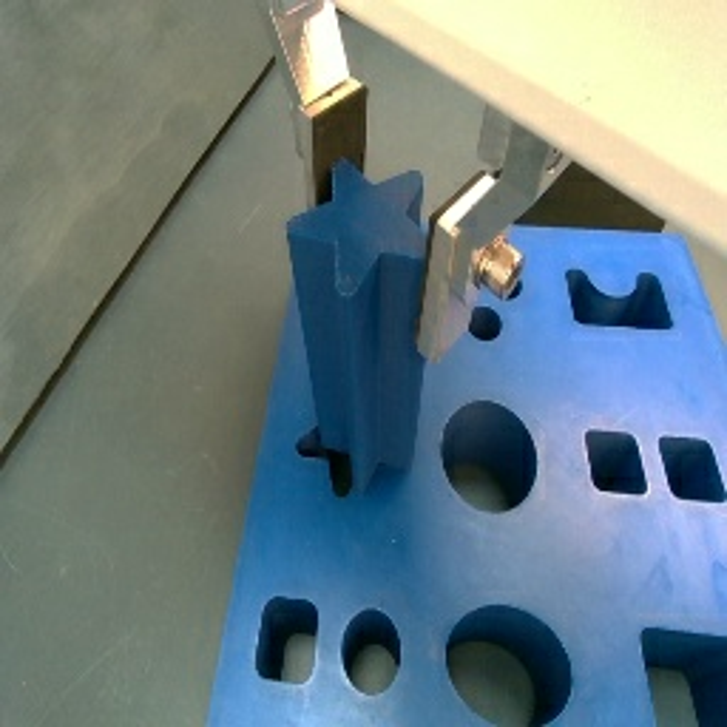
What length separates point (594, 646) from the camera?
0.16m

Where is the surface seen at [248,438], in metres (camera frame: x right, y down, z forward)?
(-0.065, 0.033, 0.271)

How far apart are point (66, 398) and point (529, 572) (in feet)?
0.95

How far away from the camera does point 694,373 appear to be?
21.6 centimetres

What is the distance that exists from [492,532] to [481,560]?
0.01 meters

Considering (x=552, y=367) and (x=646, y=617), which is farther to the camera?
(x=552, y=367)

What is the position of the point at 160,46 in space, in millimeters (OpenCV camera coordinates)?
(-168, -208, 381)

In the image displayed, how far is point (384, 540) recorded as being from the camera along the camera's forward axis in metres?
0.19

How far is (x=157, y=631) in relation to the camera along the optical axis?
0.22 meters

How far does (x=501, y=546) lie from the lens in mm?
183

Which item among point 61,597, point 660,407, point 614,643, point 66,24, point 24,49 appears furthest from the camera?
point 66,24

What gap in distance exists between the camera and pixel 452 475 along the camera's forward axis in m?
0.25

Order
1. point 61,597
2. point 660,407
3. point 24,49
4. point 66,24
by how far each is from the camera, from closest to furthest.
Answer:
1. point 660,407
2. point 61,597
3. point 24,49
4. point 66,24

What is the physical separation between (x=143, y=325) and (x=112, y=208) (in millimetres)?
77

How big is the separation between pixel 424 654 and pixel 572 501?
8.1cm

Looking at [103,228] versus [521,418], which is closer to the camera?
[521,418]

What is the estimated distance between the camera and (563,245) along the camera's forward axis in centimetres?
26.0

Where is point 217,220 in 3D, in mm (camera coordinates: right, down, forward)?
(-113, -90, 365)

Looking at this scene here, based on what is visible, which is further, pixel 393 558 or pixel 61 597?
pixel 61 597

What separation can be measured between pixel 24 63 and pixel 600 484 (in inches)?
16.44

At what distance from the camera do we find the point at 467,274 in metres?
0.11

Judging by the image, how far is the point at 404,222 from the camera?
127 mm

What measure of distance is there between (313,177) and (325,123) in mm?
12
